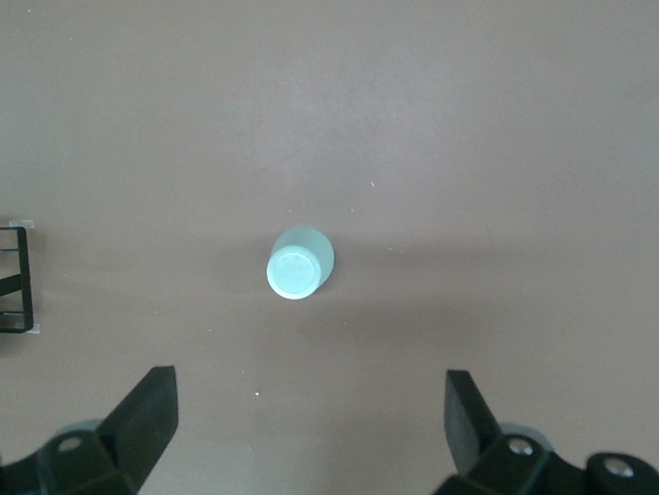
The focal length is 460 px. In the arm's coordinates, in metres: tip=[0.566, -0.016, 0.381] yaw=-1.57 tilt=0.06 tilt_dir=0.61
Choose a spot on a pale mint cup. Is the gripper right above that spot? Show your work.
Pale mint cup: at (298, 262)
Going straight down, the gripper lands at: (344, 242)
Offset right in the picture ≈ -0.044 m
Offset up in the picture ≈ -0.009 m
Picture right, in the arm's axes = (cos(yaw), sin(yaw)) = (cos(-1.57), sin(-1.57)) = (0.001, -1.000)
Picture up, in the arm's axes = (-sin(yaw), cos(yaw)) = (1.000, 0.001)
Move = offset right · picture right + offset up · picture up = -0.044 · (0.001, -1.000) + (-0.009) · (1.000, 0.001) = (-0.009, 0.044) m
Goal = tip + move = (0.566, -0.016) + (-0.009, 0.044) = (0.557, 0.028) m
Length of the move = √((-0.009)² + 0.044²) = 0.045 m
Lined up (within 0.02 m)? 0.045 ≥ 0.02, so no
